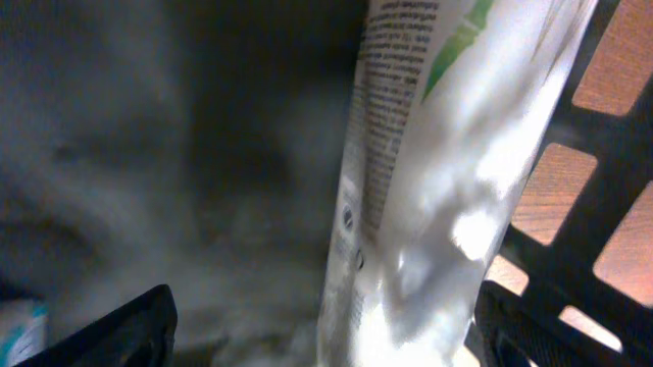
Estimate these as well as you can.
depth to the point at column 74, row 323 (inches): 4.2
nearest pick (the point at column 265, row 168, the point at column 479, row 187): point at column 479, row 187
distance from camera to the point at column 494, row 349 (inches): 3.3
